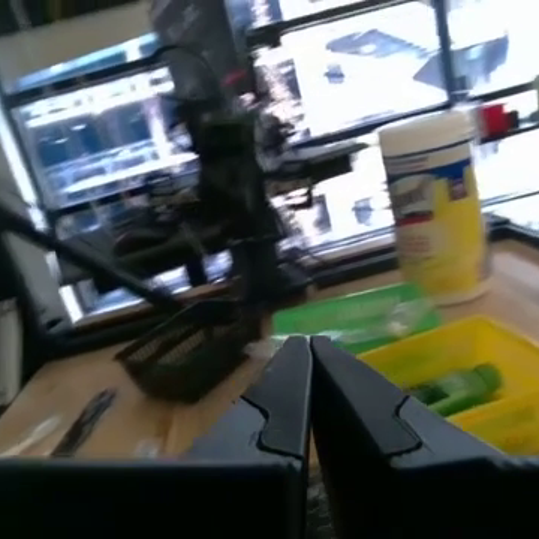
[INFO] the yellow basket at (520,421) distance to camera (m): 0.308
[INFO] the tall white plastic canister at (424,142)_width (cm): 9.3
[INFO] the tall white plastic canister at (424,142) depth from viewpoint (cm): 51.6
